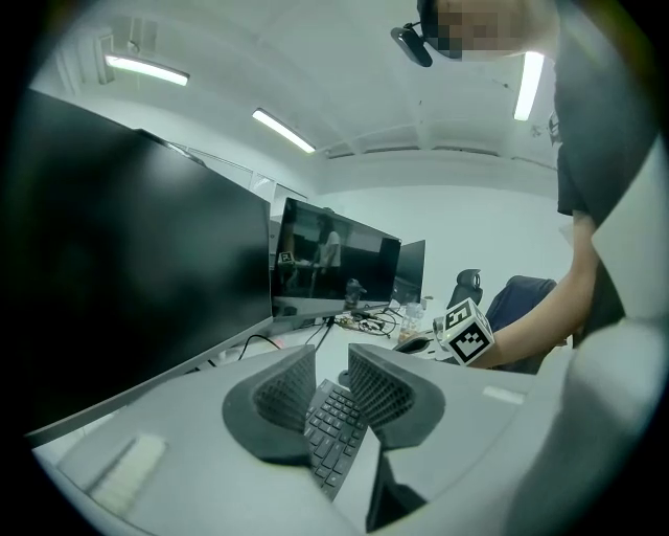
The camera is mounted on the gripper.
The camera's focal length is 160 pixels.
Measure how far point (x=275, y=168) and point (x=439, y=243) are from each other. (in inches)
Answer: Estimated: 135.6 in.
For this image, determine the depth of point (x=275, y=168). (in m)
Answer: It's 2.806 m away.
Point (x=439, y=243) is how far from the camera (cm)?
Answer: Maybe 241.2 cm.
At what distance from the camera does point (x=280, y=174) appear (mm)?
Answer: Its depth is about 2935 mm.
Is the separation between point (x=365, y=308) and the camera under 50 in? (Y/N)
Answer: Y
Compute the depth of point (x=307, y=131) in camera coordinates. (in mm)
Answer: I'd estimate 2732 mm.
